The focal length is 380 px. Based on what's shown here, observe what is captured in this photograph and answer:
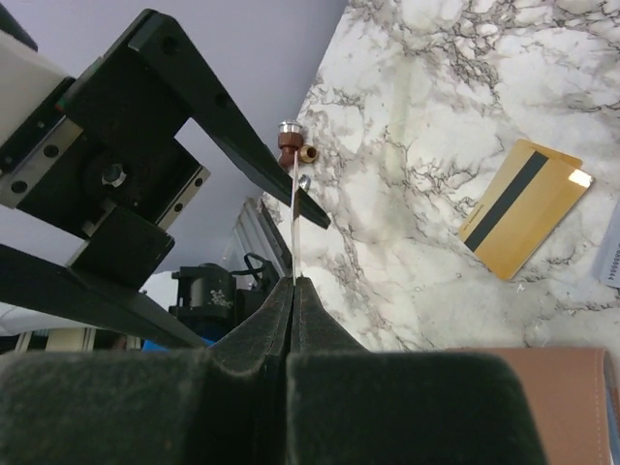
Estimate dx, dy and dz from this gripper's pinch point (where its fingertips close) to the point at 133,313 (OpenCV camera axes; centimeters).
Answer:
(-7.7, 1.7, 2.7)

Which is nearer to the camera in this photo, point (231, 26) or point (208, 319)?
point (208, 319)

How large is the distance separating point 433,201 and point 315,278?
0.650 feet

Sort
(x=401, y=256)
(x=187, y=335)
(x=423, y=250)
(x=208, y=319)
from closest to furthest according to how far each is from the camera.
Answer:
(x=187, y=335), (x=423, y=250), (x=401, y=256), (x=208, y=319)

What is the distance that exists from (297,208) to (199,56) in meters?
0.086

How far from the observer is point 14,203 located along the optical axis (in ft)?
0.529

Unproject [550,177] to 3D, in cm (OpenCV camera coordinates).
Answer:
(16.4, -3.9, 25.9)

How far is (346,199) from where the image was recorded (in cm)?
47.0

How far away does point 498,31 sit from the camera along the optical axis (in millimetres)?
326

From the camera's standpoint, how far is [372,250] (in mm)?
407

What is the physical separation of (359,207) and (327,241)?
0.068 meters

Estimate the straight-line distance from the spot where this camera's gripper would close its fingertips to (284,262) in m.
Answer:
0.426

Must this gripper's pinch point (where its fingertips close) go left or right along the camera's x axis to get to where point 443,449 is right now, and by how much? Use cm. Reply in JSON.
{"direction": "right", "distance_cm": 1.6}

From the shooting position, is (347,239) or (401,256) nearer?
(401,256)

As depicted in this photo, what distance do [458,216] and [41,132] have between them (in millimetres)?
290

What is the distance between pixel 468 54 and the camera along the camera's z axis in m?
0.349

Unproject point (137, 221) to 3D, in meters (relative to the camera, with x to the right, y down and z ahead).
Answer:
(-0.096, -0.007, 0.207)

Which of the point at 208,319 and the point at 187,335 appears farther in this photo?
the point at 208,319

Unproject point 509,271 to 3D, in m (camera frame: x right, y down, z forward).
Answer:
(0.140, 0.027, 0.270)

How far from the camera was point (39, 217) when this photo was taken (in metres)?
0.181

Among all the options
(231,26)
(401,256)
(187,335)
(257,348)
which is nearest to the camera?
(257,348)

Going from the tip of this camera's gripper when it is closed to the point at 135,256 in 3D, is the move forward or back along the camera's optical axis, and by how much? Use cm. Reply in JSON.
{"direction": "forward", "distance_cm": 6.7}

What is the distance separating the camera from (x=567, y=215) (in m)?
0.247

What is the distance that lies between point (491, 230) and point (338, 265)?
200 millimetres

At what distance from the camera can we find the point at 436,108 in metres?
0.370

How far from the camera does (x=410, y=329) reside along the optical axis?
1.113 ft

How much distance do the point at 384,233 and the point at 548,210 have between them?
6.52 inches
